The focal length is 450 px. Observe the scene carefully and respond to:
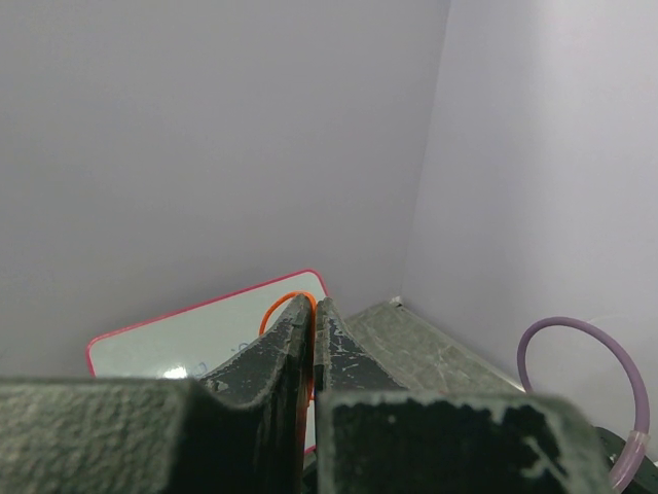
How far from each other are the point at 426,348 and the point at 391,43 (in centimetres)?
66.2

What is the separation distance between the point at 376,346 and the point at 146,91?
2.348 feet

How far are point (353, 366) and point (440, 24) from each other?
96.2cm

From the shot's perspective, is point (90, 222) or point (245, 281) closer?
point (90, 222)

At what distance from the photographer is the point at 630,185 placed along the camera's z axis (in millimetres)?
734

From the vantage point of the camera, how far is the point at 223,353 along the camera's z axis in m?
0.758

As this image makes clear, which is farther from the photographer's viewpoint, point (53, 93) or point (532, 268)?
point (532, 268)

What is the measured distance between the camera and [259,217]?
2.702ft

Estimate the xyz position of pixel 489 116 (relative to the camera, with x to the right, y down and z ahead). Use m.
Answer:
(0.327, -0.264, 0.899)

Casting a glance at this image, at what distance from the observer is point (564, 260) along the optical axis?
854mm

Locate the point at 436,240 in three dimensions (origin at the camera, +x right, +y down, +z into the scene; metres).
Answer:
(0.263, -0.016, 1.087)

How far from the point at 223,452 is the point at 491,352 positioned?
1.098 meters

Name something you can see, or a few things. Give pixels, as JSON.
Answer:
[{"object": "cable", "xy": [270, 311]}]

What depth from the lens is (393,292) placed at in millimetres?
1205

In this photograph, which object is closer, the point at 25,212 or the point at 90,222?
the point at 25,212

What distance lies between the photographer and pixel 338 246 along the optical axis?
3.249ft

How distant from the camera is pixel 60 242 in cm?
62.5

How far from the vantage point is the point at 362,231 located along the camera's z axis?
1021 millimetres
